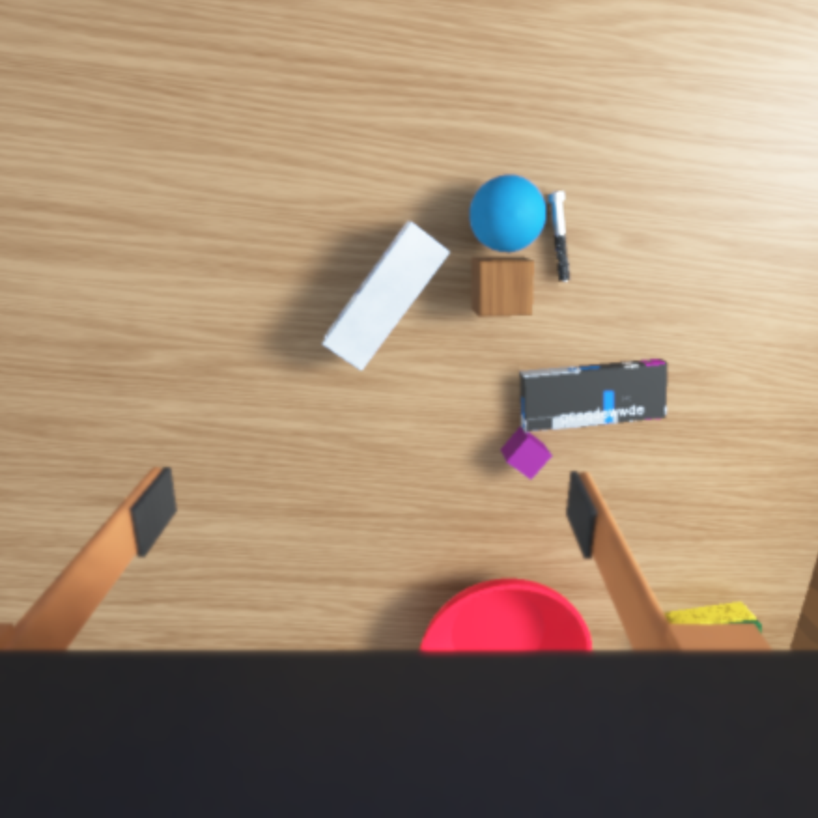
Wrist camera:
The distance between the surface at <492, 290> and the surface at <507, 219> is 4.1 cm.
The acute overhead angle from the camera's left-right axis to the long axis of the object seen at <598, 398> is 5 deg.
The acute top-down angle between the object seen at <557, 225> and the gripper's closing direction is 79 deg.
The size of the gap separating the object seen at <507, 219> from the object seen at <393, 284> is 1.8 cm.
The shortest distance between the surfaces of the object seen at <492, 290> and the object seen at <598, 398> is 4.1 cm.
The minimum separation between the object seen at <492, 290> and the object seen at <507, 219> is 0.4 cm.
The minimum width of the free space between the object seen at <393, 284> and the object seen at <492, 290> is 1.8 cm.
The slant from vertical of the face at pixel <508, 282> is 90 deg.
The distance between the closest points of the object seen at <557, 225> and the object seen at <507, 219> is 0.9 cm.
